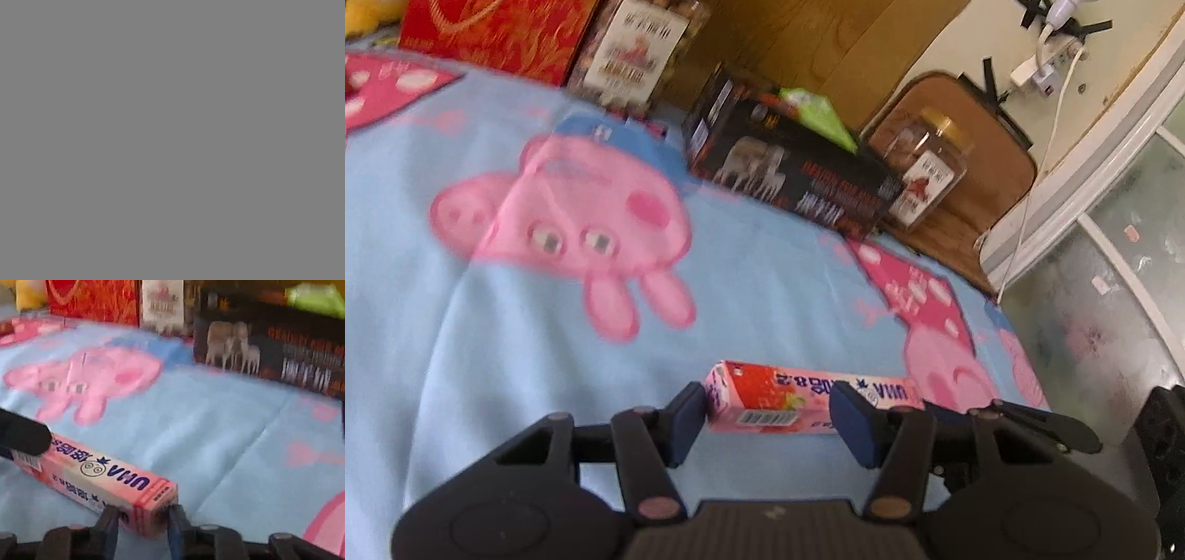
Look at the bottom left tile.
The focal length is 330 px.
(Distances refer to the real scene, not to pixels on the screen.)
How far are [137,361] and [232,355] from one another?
4.00 inches

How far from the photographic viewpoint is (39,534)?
0.539 feet

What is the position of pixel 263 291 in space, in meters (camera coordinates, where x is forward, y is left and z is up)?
(0.388, -0.115, 0.160)

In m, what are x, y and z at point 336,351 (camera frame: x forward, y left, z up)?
(0.274, -0.148, 0.062)

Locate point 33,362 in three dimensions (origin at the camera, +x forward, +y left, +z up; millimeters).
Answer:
(364, 160, 67)

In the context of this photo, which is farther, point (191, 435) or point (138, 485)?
point (191, 435)

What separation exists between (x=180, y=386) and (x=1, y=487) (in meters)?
0.179

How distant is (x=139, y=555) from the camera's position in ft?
0.512

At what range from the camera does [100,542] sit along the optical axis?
91 millimetres

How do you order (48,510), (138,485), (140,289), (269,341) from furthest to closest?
(140,289) > (269,341) > (48,510) > (138,485)

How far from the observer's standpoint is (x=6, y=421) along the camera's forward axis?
0.484 feet

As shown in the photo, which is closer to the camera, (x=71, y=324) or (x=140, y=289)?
(x=140, y=289)

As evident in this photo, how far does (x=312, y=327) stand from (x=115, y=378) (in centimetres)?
19.2

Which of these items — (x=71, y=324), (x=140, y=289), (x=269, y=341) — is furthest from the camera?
(x=71, y=324)

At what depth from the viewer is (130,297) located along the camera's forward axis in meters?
0.461

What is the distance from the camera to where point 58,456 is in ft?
0.547

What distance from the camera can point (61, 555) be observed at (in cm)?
7.3

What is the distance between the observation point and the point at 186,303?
0.413 meters

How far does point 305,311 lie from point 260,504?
0.184m

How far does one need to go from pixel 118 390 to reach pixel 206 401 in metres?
0.080

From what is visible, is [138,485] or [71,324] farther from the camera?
[71,324]

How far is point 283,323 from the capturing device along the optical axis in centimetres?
28.9

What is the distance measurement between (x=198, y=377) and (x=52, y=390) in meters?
0.140
